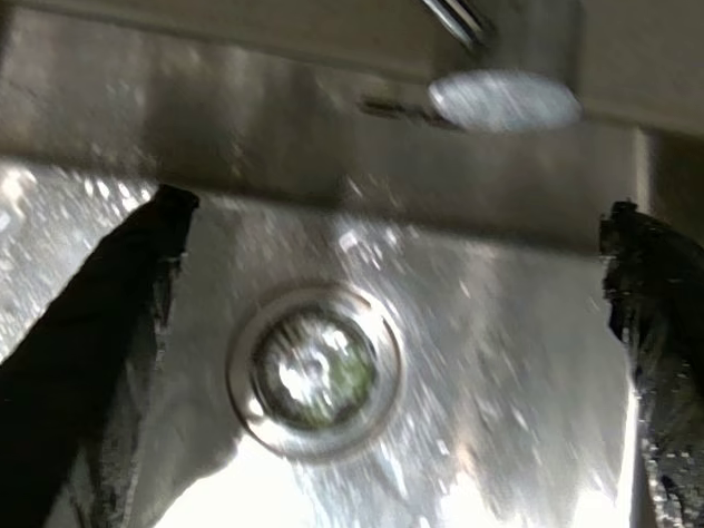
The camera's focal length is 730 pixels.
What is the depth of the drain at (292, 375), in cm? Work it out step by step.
Real size: about 12.0 cm
Endpoints: (228, 386), (399, 357)
Size in the image = sqrt((399 - 228)^2 + (386 - 357)^2) = 173 px
Depth = focal length * real size / size in the image = 730 * 12.0 / 173 = 50.6 cm
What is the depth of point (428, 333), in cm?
51.7
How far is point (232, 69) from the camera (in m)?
0.313
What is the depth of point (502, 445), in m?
0.516
